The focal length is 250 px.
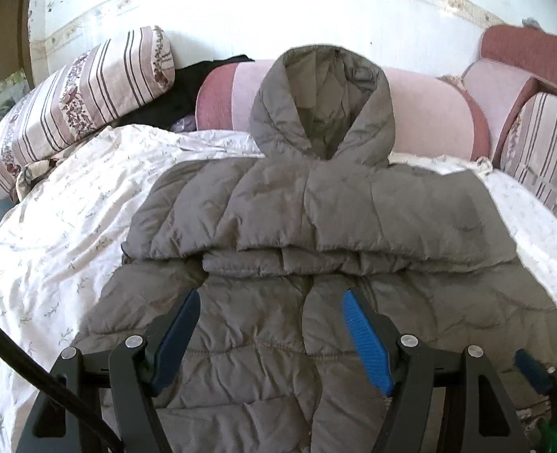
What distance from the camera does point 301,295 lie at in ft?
0.664

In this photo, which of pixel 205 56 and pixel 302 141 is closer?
pixel 302 141

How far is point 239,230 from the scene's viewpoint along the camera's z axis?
0.208 m

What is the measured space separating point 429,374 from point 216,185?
0.810ft

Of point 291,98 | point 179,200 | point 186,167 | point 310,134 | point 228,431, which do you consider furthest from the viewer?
point 310,134

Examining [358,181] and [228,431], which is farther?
[358,181]

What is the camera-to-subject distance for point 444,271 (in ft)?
0.705

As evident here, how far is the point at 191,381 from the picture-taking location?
137mm

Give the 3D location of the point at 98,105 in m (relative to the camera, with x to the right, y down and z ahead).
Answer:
(-0.435, -0.296, 0.428)

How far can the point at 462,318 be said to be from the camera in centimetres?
16.9

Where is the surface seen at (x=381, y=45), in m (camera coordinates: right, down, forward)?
(0.341, -0.593, 0.594)

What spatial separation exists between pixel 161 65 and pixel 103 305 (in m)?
0.541

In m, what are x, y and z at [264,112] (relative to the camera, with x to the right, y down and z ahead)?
(-0.024, -0.199, 0.399)

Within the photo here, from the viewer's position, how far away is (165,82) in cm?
48.2

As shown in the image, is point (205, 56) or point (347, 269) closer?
point (347, 269)

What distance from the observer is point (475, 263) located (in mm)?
207

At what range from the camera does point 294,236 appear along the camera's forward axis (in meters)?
0.199

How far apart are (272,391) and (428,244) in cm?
18.4

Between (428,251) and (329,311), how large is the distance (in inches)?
4.30

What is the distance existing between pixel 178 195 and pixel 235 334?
173 mm

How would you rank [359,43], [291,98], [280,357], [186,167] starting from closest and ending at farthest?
[280,357] → [186,167] → [291,98] → [359,43]

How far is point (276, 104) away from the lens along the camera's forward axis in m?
0.389

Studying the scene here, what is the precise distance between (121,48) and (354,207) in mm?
663
